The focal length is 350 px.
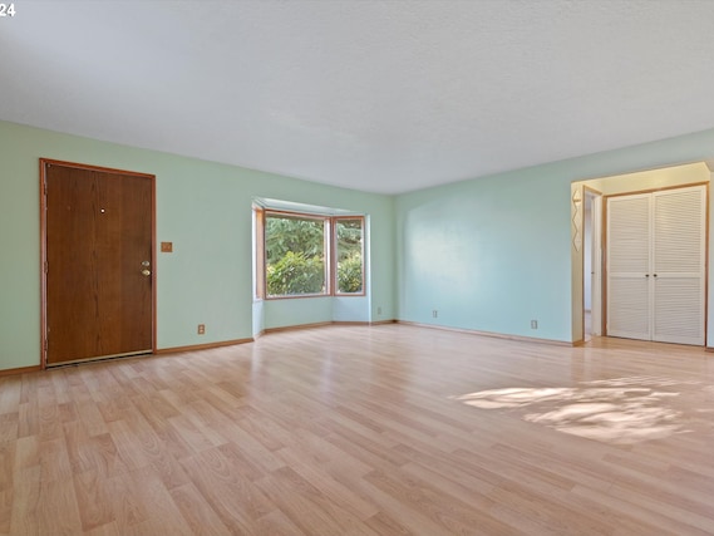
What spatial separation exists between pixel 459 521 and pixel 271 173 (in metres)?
4.76

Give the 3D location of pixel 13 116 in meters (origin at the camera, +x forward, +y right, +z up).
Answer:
(3.20, -3.12, 1.38)

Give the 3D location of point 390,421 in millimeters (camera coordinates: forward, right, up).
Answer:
(2283, 222, -1000)

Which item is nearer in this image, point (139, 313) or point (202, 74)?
point (202, 74)

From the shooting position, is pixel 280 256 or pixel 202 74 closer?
pixel 202 74

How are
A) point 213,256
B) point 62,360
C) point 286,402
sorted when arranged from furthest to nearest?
point 213,256, point 62,360, point 286,402

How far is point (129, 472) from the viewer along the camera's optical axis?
1728 millimetres

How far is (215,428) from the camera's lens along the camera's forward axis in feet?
7.21

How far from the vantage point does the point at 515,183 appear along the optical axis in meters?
4.98

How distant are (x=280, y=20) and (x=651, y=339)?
588cm

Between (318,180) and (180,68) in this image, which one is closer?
(180,68)

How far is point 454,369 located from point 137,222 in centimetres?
387

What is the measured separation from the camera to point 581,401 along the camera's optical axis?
2594 mm

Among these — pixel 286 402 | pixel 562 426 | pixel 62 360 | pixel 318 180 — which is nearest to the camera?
pixel 562 426

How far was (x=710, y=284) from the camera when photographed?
13.4 feet

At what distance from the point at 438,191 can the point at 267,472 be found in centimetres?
519

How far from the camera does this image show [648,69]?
2413mm

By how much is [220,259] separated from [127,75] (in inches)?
97.2

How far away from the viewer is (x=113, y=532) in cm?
133

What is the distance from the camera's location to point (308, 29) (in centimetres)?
201

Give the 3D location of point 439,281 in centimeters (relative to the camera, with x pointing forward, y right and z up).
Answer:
(598, 142, -24)

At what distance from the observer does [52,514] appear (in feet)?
4.73

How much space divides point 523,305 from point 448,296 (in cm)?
124
